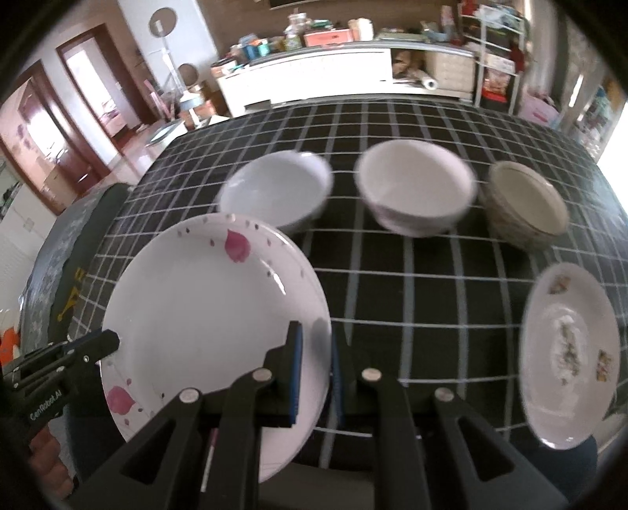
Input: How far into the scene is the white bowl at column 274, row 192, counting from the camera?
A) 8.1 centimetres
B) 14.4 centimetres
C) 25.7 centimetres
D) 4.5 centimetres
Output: C)
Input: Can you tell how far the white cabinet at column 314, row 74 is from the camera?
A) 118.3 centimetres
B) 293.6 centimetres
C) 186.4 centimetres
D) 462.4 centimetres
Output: A)
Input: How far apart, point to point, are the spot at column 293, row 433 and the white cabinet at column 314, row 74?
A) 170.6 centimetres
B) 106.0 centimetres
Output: A)
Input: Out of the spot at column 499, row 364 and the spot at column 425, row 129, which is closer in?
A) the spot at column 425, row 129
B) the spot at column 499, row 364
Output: B)
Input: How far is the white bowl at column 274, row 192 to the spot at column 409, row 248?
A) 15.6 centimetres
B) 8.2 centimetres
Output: A)
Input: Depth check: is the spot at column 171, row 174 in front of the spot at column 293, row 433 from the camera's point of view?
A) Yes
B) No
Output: B)
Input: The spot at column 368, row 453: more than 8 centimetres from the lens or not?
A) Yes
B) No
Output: A)
